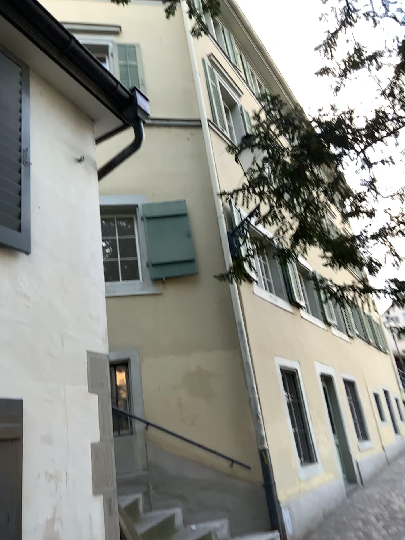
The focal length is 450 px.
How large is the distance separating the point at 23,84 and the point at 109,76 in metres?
0.87

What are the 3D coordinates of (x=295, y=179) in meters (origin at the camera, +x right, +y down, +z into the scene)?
(0.63, -0.61, 3.09)

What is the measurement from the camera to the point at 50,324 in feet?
9.84

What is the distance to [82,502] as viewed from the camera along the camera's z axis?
109 inches

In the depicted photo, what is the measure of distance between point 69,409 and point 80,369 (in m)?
0.29

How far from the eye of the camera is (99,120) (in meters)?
4.27

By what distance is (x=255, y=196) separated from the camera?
3.02m

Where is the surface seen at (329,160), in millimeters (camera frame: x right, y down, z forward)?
(878, -755, 3152)

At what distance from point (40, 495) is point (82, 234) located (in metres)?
1.89

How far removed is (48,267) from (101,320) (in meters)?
0.58

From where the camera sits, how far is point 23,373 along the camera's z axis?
106 inches

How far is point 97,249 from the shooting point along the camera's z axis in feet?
12.1

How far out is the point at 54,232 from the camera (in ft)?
10.9

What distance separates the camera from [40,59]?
3592 millimetres

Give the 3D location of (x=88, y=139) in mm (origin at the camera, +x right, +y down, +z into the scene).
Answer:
(-1057, -1191, 4160)

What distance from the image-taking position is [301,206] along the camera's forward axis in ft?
10.2

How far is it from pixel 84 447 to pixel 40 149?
219 cm
